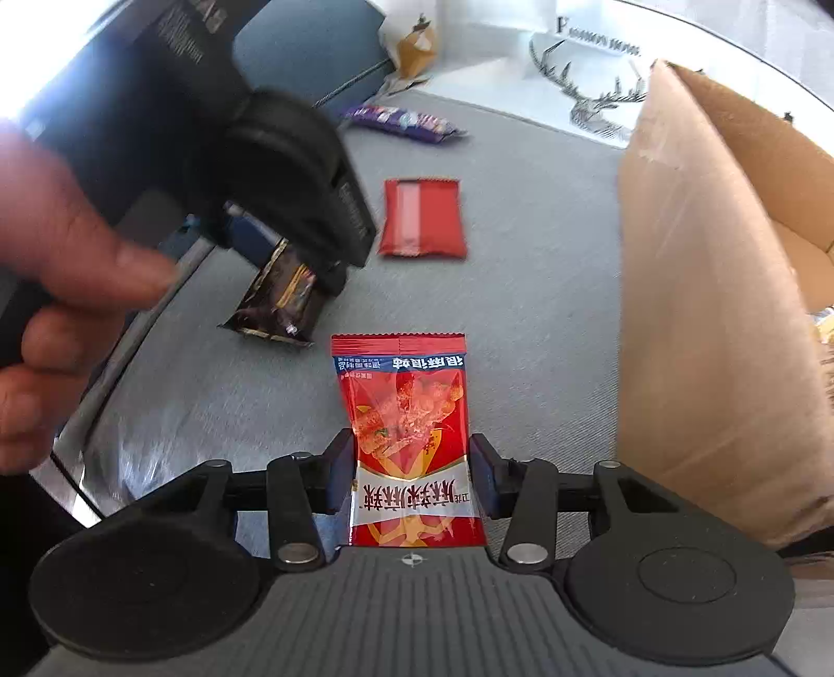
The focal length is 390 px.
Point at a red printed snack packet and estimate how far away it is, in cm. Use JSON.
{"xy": [424, 224], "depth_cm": 24.3}
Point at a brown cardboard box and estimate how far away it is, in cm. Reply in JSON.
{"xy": [728, 196], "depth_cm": 9.6}
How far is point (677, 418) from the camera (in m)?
0.115
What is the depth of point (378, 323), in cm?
21.0
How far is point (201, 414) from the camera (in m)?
0.180
